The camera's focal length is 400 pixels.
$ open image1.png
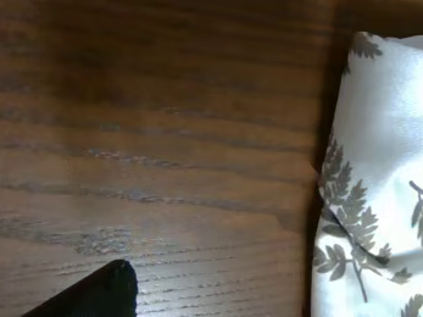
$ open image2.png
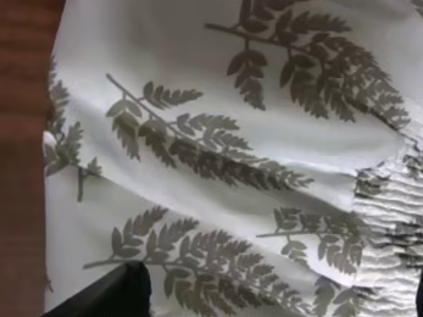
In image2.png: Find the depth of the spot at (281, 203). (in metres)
0.17 meters.
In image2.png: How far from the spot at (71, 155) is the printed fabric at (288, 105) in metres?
0.09 meters.
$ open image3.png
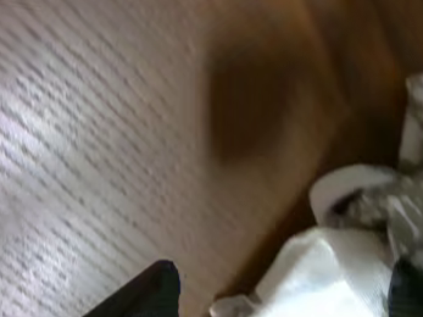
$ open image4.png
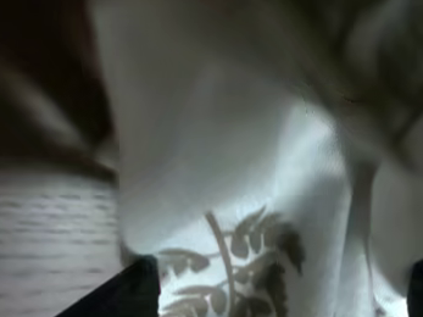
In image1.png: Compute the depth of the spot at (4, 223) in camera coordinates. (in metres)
0.15 meters.
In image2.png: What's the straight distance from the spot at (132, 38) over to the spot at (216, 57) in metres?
0.03 meters.
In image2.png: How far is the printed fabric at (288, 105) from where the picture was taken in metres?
0.15 meters.
